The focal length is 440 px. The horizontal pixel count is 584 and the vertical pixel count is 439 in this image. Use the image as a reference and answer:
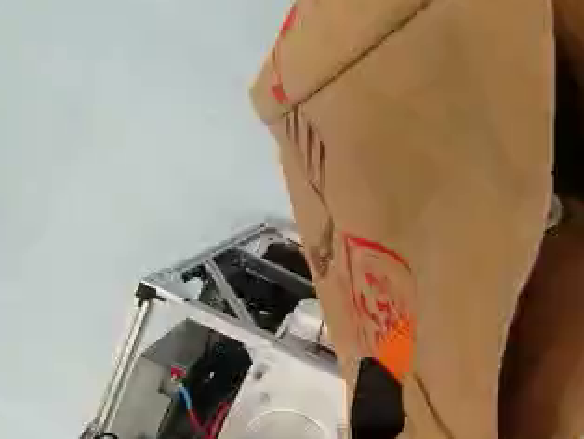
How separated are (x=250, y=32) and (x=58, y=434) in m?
1.277

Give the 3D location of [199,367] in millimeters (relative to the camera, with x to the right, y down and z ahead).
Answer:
(-146, 245, 780)

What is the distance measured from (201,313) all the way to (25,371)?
1.095 m

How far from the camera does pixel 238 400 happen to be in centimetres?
64.5

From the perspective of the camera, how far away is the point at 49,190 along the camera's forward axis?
4.442 ft

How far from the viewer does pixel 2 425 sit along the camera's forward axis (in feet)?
5.073

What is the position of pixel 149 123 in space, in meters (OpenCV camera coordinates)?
(-0.323, -0.223, 1.248)

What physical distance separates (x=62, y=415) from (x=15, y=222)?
573 millimetres

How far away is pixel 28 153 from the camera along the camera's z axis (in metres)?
1.349

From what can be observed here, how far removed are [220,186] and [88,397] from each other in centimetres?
75.1

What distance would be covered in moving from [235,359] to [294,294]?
5.95 inches

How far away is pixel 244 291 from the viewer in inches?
32.16

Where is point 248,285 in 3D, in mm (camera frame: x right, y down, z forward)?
(-73, 118, 829)

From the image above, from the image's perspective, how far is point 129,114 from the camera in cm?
125.8

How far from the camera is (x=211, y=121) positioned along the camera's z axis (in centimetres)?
120.4

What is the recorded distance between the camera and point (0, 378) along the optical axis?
4.957 ft

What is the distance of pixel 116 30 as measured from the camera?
4.029ft
